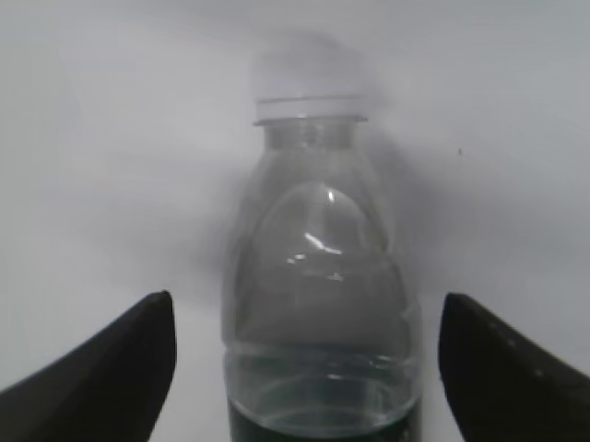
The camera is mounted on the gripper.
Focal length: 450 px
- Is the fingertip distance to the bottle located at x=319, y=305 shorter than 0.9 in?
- No
